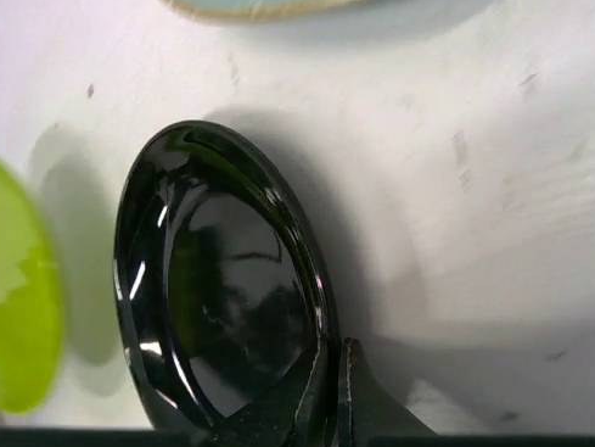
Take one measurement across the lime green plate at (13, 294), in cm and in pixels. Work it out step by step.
Actual size: about 13.3 cm
Edges: (15, 179), (15, 412)
Size in pixels = 412 - 179 = 233 px
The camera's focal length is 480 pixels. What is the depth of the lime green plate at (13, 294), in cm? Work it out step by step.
Depth = focal length * actual size / size in pixels = 480 * 13.3 / 233 = 27.4 cm
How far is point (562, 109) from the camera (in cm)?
10.6
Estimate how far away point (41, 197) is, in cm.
32.7
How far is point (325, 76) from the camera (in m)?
0.149
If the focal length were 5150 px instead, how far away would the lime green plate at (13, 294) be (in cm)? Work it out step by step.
Depth = focal length * actual size / size in pixels = 5150 * 13.3 / 233 = 294.0 cm
